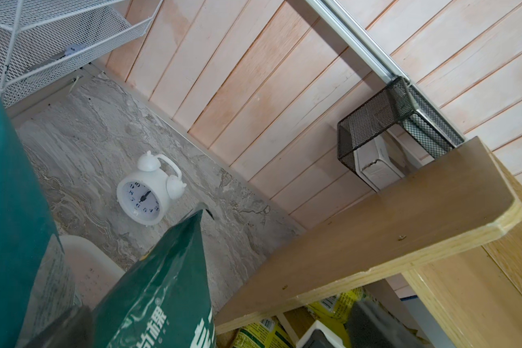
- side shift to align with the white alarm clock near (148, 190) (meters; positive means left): 0.114
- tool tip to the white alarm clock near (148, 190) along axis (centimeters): 29.3
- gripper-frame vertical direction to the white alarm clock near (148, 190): down
